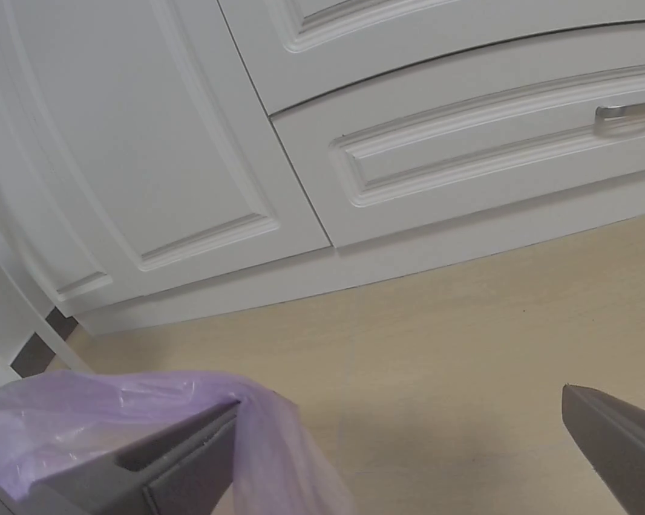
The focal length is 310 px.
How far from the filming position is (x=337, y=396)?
336 millimetres

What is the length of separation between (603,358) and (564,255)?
0.516 ft

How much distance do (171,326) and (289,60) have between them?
55.0cm

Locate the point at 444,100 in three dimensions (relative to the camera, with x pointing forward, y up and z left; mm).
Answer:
(273, 158, -115)

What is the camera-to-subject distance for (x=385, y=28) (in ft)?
0.80

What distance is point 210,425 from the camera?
3.06 inches

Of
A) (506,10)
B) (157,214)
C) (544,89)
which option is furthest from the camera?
(157,214)

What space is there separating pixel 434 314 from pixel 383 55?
291 millimetres

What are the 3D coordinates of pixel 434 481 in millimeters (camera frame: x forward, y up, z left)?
(217, -188, -80)

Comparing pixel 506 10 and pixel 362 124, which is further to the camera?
pixel 362 124

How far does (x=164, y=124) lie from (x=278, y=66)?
0.17 metres

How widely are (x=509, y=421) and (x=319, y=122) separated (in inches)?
13.51

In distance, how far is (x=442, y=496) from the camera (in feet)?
0.67

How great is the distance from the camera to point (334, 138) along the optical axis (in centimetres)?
32.7

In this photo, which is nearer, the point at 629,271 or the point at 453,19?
the point at 453,19

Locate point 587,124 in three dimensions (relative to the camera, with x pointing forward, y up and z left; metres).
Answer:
(0.239, 0.146, -0.278)

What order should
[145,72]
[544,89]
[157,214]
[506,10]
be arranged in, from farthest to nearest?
[157,214] > [145,72] > [544,89] > [506,10]

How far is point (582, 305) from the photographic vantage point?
0.839 ft

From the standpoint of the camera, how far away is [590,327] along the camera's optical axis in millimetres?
234

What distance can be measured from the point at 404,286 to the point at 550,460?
0.28m

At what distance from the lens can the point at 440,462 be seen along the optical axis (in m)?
0.23

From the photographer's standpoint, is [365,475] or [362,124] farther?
[362,124]

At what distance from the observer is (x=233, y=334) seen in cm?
51.7
